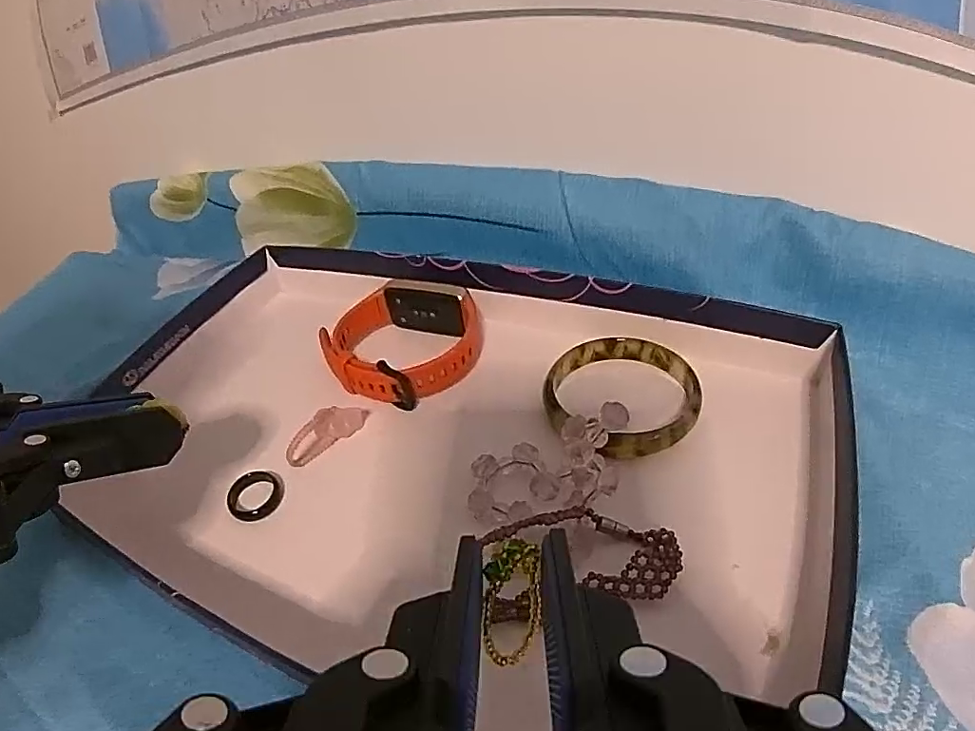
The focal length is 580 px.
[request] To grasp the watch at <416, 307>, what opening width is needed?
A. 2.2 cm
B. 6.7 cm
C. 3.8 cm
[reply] B. 6.7 cm
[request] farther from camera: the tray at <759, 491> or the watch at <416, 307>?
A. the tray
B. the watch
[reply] B. the watch
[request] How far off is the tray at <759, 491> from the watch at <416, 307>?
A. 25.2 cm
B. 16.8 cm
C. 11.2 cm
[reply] B. 16.8 cm
